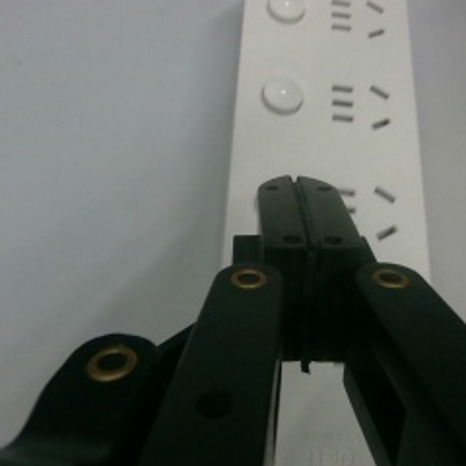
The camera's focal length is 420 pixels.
**Question:** Is the round button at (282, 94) too wide for the robot's fingers, which open to 1.2 inches?
**Answer:** No

**Question:** Which way must the power strip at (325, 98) move to be centred horizontally in the photo, right or left?
**Answer:** Left

